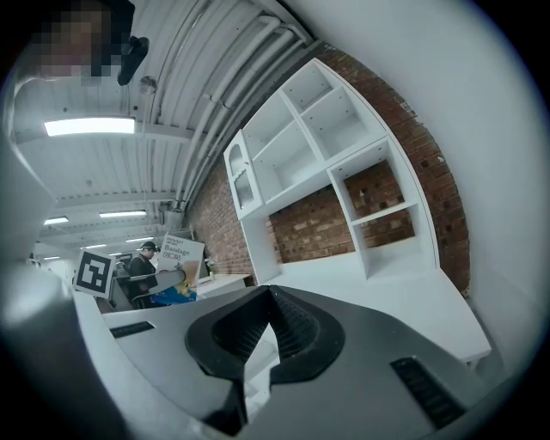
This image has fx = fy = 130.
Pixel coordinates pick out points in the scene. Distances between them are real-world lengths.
(1) Please estimate how far the point at column 179, row 186 lies from the point at column 384, row 222.
Solution: 2.83 meters
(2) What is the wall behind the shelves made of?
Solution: Brick
(3) What is the depth value of the point at column 290, row 214?
Solution: 1.01 meters
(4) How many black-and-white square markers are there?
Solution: One
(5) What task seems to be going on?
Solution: The gripper is empty and near a white desk with shelves, but no clear task is visible yet.
(6) From the camera's point of view, is the spot @ column 177, row 259 more than 0.13 meters away? Yes or no?
Solution: Yes
